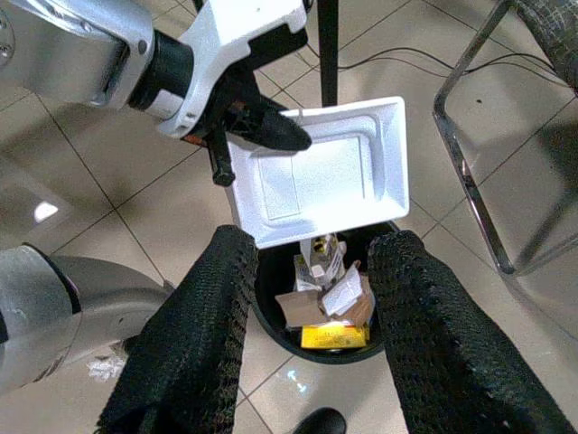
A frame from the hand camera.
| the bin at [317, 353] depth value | 0.51 meters. |
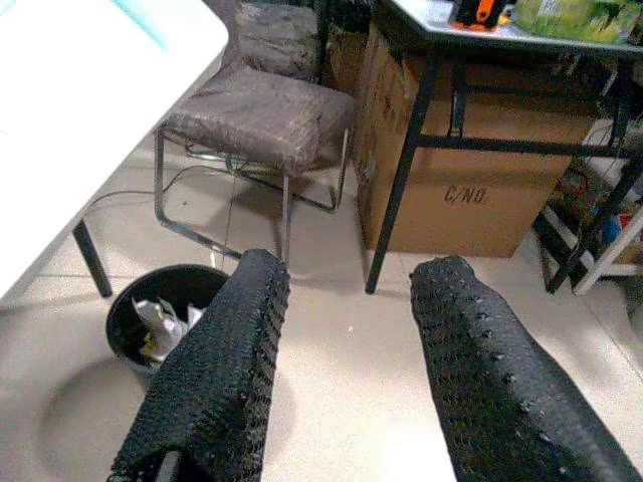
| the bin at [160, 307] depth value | 0.77 meters. |
